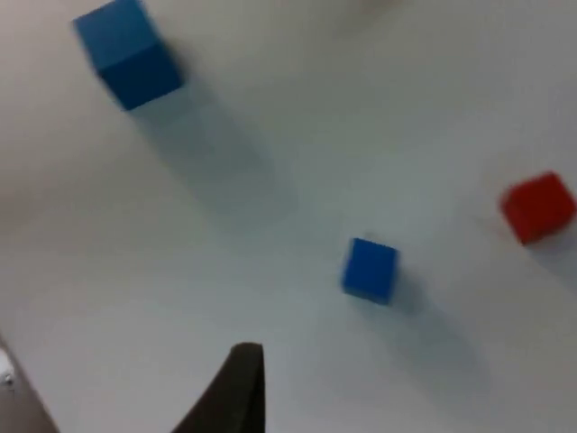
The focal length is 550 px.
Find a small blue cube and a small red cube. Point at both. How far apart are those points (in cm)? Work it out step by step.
Small blue cube: pixel (370, 269), depth ≈ 32.0 cm
Small red cube: pixel (538, 206), depth ≈ 32.6 cm
Gap across the image ≈ 10.6 cm
Depth gap = 32.6 - 32.0 = 0.6 cm
Straight-line distance = sqrt(gap across the image^2 + depth gap^2) = sqrt(10.6^2 + 0.6^2) = 10.6 cm
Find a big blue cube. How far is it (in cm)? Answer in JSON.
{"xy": [129, 53], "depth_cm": 35.6}
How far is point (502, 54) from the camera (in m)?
0.395
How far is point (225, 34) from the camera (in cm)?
41.9
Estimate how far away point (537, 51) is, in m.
0.393
